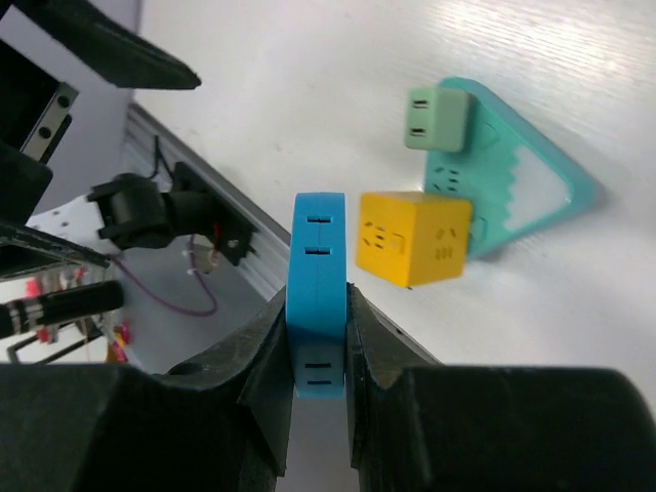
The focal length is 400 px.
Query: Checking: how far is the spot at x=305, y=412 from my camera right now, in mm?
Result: 91 millimetres
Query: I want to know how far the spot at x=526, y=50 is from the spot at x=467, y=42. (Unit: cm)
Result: 4.7 centimetres
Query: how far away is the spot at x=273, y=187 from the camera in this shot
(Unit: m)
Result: 0.496 metres
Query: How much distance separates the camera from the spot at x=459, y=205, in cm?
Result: 28.5 centimetres
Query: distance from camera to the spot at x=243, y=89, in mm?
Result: 506 millimetres
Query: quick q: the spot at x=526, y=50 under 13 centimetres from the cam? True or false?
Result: false
